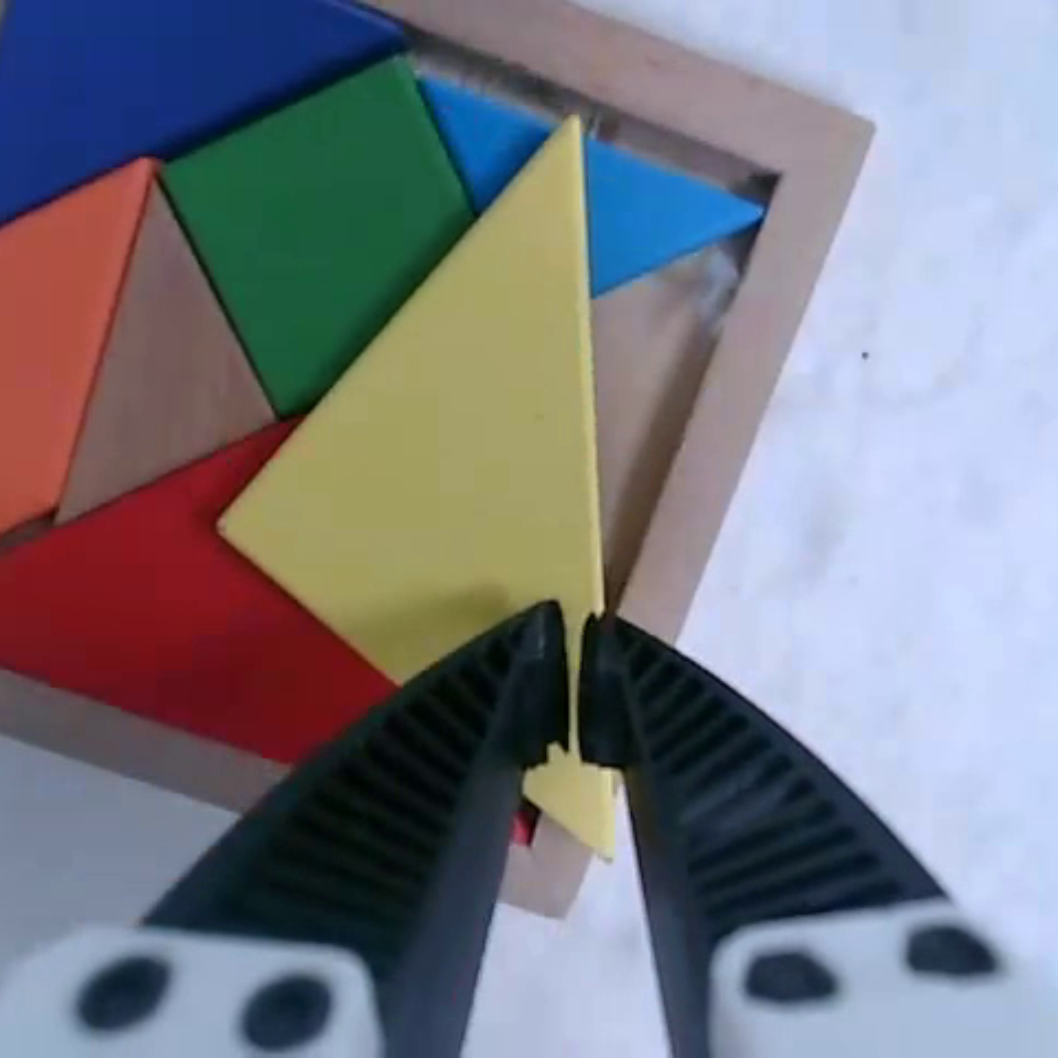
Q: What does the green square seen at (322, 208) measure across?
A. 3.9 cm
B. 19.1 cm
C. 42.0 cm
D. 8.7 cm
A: A.
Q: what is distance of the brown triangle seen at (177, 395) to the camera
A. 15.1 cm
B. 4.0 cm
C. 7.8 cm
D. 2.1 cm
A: A.
